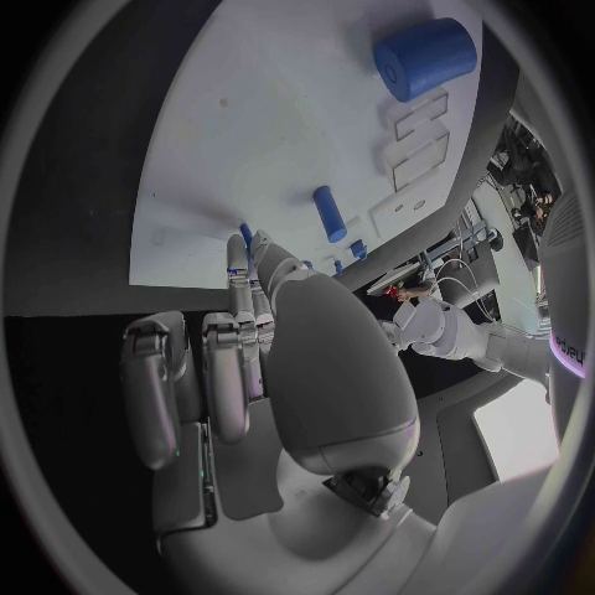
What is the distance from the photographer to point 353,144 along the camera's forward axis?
108 millimetres

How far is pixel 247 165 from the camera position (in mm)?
89

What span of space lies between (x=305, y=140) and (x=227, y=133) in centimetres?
4.8

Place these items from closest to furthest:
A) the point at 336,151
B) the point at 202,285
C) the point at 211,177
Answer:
the point at 211,177
the point at 336,151
the point at 202,285

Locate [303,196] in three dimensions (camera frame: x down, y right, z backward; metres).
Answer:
(-0.068, 0.008, -0.130)

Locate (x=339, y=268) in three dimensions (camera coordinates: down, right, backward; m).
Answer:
(-0.041, 0.082, -0.289)

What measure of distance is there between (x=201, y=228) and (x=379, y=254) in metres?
0.428

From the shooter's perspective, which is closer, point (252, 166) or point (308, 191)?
point (252, 166)

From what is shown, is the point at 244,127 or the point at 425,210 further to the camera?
the point at 425,210

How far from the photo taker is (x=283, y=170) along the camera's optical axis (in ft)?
0.336

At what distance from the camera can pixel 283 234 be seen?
0.172 meters

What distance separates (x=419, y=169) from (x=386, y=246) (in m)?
0.261

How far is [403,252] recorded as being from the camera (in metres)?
0.478

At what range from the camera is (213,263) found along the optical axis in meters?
0.177

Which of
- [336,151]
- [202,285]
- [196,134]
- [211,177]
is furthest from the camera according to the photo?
[202,285]

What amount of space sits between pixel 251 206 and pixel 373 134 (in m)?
0.113

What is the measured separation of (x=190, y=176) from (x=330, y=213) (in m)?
0.100

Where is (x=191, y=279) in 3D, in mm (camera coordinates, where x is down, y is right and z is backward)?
(-17, -128, -185)

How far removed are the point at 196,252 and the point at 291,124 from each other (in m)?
0.128

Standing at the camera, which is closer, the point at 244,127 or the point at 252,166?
the point at 244,127

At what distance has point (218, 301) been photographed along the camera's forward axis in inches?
11.20

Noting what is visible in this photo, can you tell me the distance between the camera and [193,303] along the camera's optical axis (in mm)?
249

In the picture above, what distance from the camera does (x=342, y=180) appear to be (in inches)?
5.20
